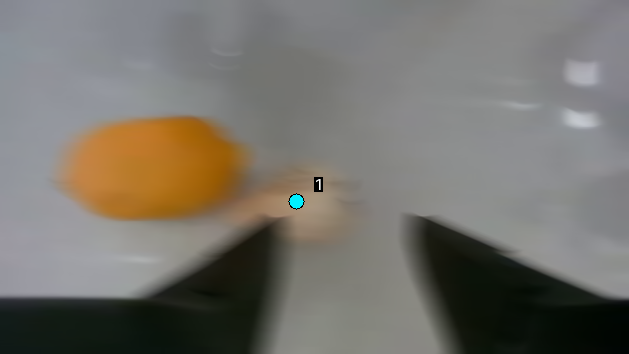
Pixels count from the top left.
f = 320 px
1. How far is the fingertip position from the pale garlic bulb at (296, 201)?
Roughly 35 mm.
